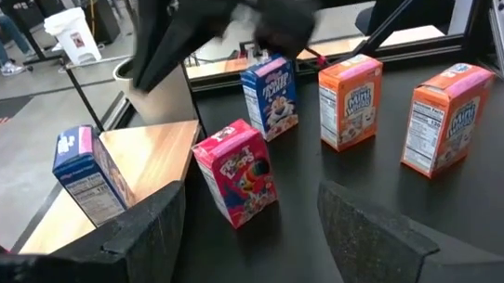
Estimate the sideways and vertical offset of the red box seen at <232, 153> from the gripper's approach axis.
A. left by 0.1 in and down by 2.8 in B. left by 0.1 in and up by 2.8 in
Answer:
A.
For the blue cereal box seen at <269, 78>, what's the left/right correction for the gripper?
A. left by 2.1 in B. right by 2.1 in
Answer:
B.
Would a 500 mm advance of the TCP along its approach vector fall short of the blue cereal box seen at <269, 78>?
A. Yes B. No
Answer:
B.
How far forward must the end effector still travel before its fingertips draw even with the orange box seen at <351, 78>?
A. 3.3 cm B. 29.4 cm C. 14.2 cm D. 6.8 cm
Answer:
B.
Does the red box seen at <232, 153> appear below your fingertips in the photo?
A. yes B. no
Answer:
B.
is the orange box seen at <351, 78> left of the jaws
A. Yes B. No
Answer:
B.
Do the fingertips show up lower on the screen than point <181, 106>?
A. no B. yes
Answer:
B.
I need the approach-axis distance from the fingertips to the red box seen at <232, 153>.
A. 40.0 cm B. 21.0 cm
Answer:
B.
